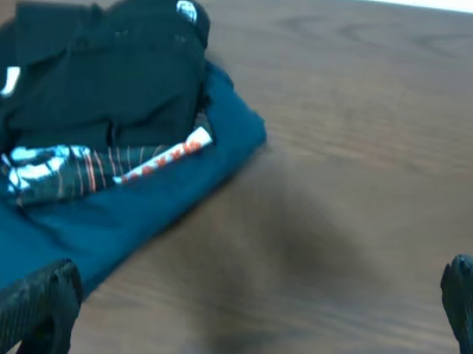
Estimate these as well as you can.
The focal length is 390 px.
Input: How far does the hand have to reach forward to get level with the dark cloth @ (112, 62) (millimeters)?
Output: about 235 mm
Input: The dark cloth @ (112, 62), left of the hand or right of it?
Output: left
